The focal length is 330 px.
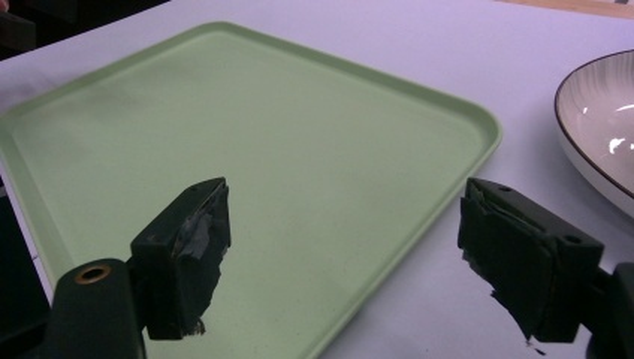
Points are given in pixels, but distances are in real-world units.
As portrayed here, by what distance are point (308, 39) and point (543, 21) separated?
249mm

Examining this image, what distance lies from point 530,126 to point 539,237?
0.667 feet

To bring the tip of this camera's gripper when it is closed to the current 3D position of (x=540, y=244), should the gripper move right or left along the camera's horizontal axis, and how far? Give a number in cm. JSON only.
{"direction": "right", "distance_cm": 3.8}

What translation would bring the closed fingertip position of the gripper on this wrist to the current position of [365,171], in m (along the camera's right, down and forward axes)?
(0.024, -0.012, 0.108)

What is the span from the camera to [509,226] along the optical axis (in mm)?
76

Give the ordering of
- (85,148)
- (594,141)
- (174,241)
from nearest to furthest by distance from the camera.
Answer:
1. (174,241)
2. (594,141)
3. (85,148)

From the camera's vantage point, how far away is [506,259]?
0.08 m

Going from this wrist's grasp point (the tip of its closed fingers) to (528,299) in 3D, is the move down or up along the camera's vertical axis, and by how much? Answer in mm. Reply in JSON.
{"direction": "down", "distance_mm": 20}

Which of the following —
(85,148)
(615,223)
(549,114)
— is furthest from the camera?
(85,148)

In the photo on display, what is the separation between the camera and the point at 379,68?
0.31m

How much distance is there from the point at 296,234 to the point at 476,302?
0.327ft

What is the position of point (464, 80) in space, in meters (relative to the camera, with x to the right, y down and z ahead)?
(0.129, -0.087, 0.283)

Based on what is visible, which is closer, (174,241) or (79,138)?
(174,241)

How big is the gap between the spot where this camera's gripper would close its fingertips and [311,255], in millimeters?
79

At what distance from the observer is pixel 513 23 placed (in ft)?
1.13

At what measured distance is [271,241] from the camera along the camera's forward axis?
192 mm

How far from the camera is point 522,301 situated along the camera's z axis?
73 mm

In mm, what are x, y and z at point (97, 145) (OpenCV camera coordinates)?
(-190, -29, 281)

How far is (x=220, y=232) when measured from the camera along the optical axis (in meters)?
0.09

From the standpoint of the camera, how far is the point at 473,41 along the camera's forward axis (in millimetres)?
329

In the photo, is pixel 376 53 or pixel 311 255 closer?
pixel 311 255

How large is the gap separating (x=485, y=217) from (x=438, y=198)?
0.12 metres

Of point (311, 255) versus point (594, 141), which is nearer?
point (311, 255)

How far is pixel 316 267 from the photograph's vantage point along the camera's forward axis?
17.6cm

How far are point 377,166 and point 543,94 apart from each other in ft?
0.51

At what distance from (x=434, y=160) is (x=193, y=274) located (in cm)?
18.4

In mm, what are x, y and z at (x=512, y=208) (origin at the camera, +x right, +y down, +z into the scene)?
(47, 7, 78)
